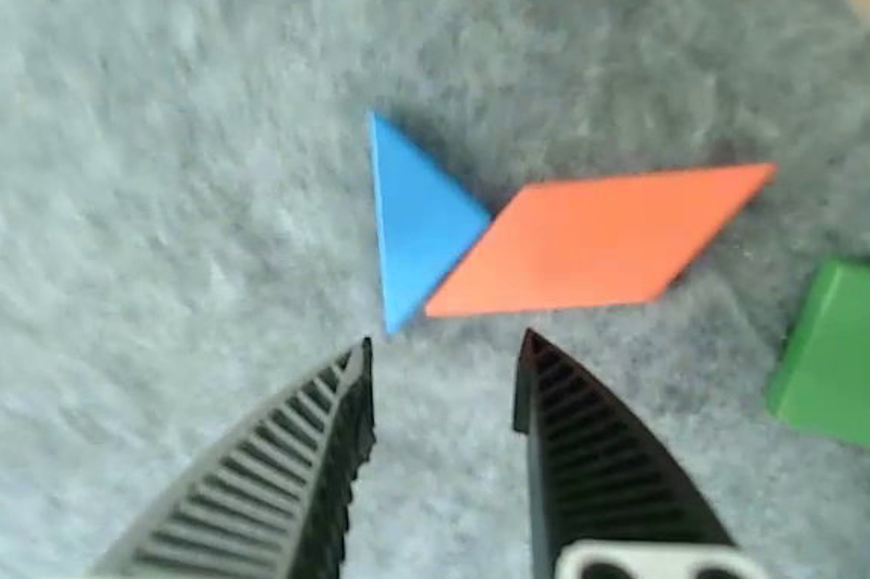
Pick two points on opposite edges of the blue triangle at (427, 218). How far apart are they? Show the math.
True size ≈ 2.3 cm
Edge pixels: (376, 222), (488, 214)
Size in pixels = √((488 − 376)² + (222 − 214)²) = 112 px
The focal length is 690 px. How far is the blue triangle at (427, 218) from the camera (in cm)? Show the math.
Distance from the camera = focal length × true size / size in pixels = 690 × 2.3 / 112 = 14.2 cm
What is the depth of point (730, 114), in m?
0.140
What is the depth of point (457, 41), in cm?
14.1
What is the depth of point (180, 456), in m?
0.175
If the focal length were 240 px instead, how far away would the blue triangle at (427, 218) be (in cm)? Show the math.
Distance from the camera = focal length × true size / size in pixels = 240 × 2.3 / 112 = 4.9 cm
